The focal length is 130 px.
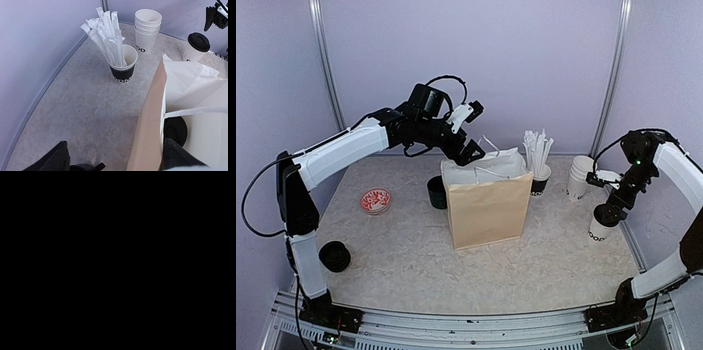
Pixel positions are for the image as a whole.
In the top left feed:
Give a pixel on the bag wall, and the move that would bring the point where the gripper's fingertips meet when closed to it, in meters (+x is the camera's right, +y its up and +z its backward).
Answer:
(151,135), offset (0.033, 0.005, -0.012)

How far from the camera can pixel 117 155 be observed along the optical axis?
0.315m

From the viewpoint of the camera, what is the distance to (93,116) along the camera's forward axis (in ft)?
1.240

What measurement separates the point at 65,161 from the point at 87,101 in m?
0.320

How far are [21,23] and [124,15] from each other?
1.767 ft

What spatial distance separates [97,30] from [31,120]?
0.393 metres

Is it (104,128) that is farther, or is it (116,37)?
(104,128)

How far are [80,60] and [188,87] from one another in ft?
1.388

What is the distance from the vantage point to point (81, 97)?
16.27 inches

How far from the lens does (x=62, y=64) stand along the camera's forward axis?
19.48 inches

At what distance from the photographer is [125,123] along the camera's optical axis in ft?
1.180

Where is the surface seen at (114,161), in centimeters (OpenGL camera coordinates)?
(0.2, -21.2, -30.7)

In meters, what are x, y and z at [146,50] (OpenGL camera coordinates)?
(0.121, 0.134, -0.455)

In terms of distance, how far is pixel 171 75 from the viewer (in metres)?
0.146

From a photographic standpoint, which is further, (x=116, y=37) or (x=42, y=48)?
(x=42, y=48)

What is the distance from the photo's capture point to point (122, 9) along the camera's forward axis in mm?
606

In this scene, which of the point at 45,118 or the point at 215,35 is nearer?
the point at 45,118

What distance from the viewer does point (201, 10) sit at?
398 millimetres
